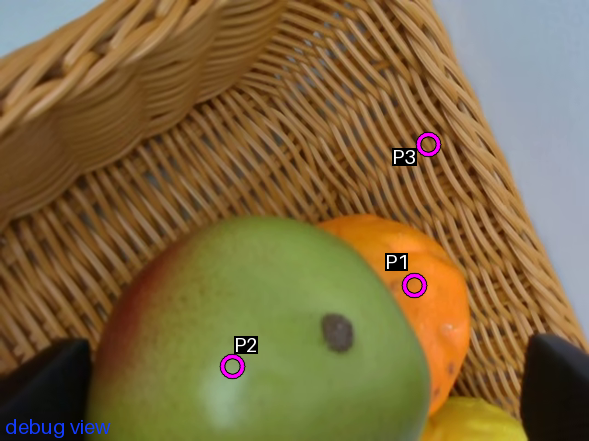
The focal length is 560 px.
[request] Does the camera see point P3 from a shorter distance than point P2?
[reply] no
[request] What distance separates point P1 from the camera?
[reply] roughly 18.6 cm
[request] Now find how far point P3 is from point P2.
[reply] roughly 12.8 cm
